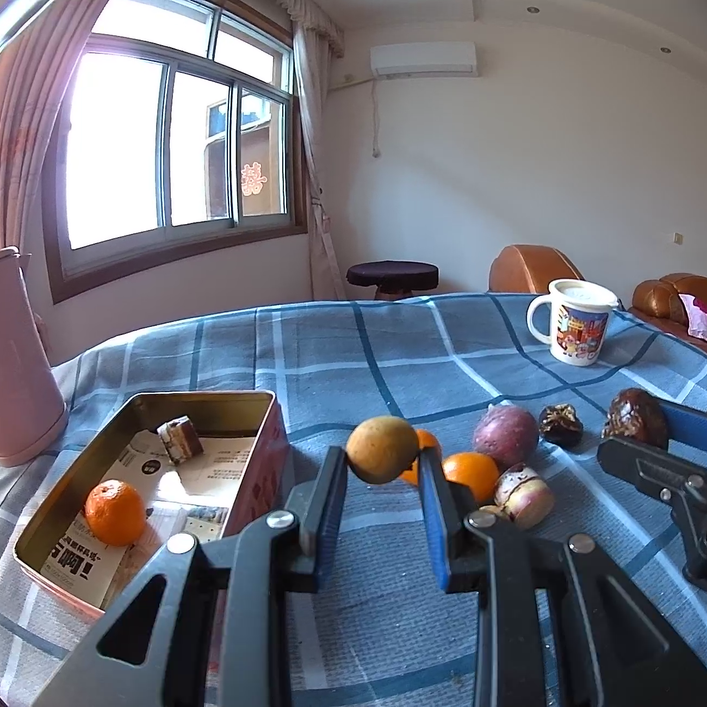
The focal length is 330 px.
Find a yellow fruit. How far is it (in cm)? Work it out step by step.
Pixel: (383, 449)
Endpoints: (355, 473), (407, 422)
Apparent span = sqrt((407 - 355)^2 + (473 - 422)^2) = 73 px
Physical span: about 2.6 cm
Distance from the camera = focal length * physical span / apparent span = 330 * 2.6 / 73 = 11.8 cm
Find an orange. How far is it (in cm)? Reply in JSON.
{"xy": [115, 513], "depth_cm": 14.2}
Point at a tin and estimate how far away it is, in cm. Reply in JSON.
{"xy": [261, 430], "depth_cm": 20.4}
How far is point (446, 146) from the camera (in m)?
2.008
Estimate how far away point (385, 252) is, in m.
2.473
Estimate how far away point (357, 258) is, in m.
2.534
